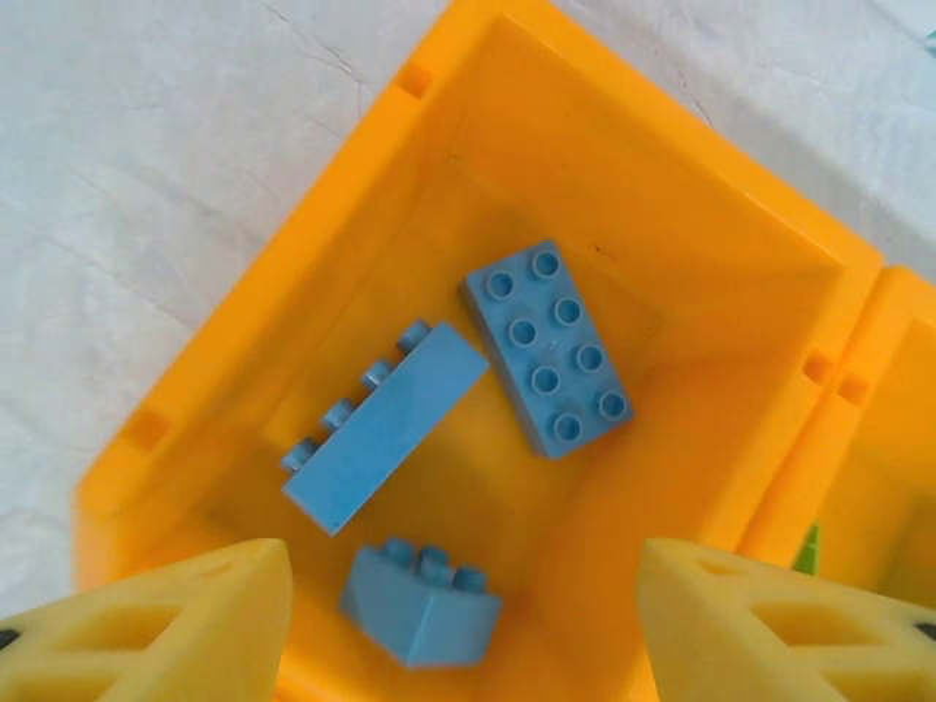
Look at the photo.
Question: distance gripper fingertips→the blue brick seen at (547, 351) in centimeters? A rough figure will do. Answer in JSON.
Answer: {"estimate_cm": 10}

